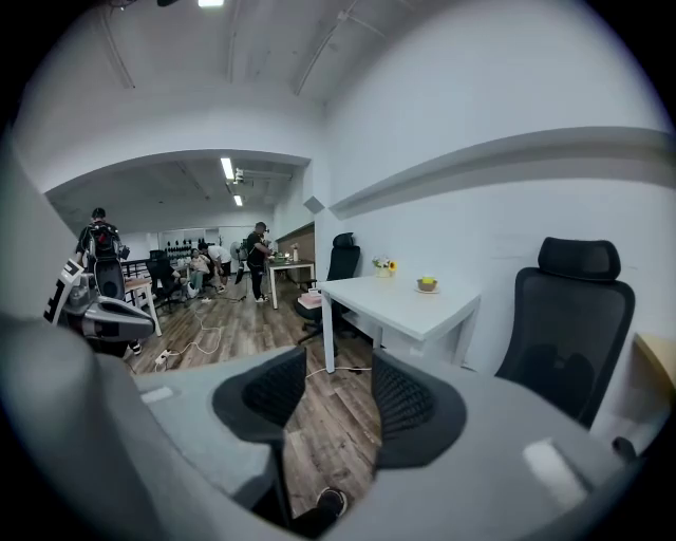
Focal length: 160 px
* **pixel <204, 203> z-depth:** 4.54 m
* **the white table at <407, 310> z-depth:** 0.56 m
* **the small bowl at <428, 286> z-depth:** 0.75 m
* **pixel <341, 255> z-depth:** 1.69 m
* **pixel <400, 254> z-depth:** 1.16 m
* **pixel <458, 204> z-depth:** 0.74 m
